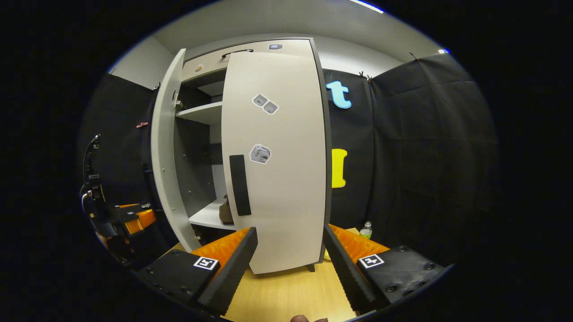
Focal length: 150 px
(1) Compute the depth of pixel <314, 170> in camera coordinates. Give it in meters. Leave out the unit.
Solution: 0.371
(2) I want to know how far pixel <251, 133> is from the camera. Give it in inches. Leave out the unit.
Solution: 12.6
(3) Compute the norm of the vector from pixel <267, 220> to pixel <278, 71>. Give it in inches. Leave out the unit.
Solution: 18.2
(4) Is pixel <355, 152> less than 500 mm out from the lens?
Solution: No
